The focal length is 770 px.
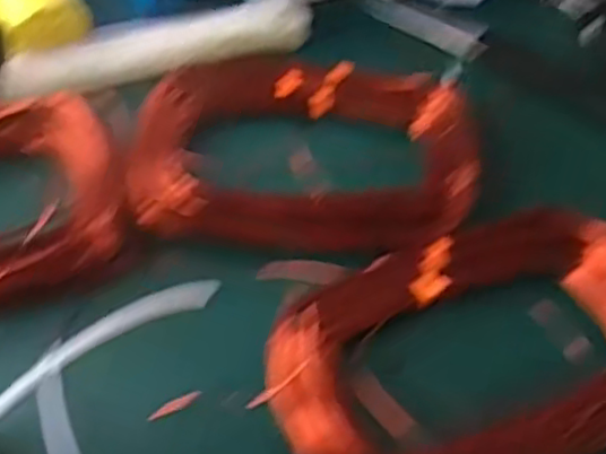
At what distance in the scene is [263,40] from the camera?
45.2cm

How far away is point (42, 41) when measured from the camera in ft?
1.422

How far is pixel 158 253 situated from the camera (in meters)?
0.388

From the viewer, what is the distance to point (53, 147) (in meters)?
0.396

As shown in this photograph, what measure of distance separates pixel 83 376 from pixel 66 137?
0.425ft

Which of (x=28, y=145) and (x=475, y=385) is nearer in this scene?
(x=475, y=385)

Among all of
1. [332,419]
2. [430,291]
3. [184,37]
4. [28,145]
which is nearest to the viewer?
[332,419]

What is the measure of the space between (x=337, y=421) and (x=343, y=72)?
0.202 metres

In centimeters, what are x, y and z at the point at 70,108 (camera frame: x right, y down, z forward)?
(-12.3, -6.3, 40.3)

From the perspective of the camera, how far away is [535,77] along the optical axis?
0.455 meters

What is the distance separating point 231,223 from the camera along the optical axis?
0.392 metres

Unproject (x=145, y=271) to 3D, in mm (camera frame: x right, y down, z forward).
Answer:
(-79, 22, 381)

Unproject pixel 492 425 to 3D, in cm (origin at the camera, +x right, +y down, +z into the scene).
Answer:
(7.8, 8.2, 32.2)

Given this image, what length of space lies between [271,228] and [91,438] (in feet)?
0.441

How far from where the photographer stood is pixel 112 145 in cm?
37.9

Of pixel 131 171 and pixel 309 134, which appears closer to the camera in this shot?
pixel 131 171

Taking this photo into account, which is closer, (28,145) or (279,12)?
(28,145)

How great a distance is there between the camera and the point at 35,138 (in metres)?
0.398

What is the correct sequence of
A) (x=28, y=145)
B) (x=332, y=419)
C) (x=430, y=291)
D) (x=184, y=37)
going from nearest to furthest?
(x=332, y=419) < (x=430, y=291) < (x=28, y=145) < (x=184, y=37)

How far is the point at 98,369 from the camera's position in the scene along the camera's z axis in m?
0.347

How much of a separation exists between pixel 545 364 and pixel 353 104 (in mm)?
176

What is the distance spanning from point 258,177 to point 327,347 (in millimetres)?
105

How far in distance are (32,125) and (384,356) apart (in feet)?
0.715
